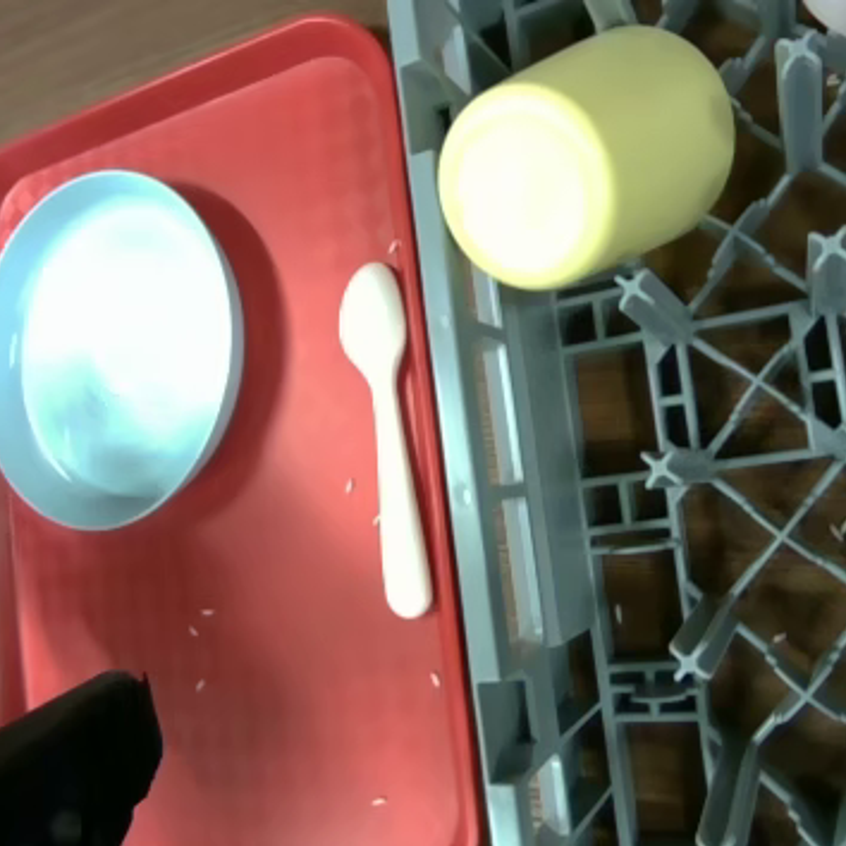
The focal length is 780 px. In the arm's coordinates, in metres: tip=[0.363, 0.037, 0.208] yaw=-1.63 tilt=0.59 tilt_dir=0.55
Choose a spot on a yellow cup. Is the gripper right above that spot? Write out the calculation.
Yellow cup: pixel (586, 154)
Where the gripper would land: (697, 547)
Error right in the image: about -0.015 m
Error up in the image: about 0.111 m
Image right, in the arm's axes = (cos(yaw), sin(yaw)) = (cos(-1.63), sin(-1.63)) = (-0.059, -0.998)
Image up, in the arm's axes = (-sin(yaw), cos(yaw)) = (0.998, -0.059)
Move = error right * image right + error up * image up = -0.015 * (-0.059, -0.998) + 0.111 * (0.998, -0.059) = (0.112, 0.008) m
Goal = tip + move = (0.363, 0.037) + (0.112, 0.008) = (0.475, 0.045) m
Distance to move = sqrt(0.112^2 + 0.008^2) = 0.112 m
Lined up (within 0.02 m)? 0.112 >= 0.02, so no
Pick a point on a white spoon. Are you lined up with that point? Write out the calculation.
White spoon: pixel (388, 443)
Where the gripper would land: (697, 547)
Error right in the image: about -0.133 m
Error up in the image: about 0.039 m
Image right, in the arm's axes = (cos(yaw), sin(yaw)) = (cos(-1.63), sin(-1.63)) = (-0.059, -0.998)
Image up, in the arm's axes = (-sin(yaw), cos(yaw)) = (0.998, -0.059)
Move = error right * image right + error up * image up = -0.133 * (-0.059, -0.998) + 0.039 * (0.998, -0.059) = (0.047, 0.130) m
Goal = tip + move = (0.363, 0.037) + (0.047, 0.130) = (0.410, 0.167) m
Distance to move = sqrt(0.047^2 + 0.130^2) = 0.138 m
Lined up (within 0.02 m)? 0.138 >= 0.02, so no
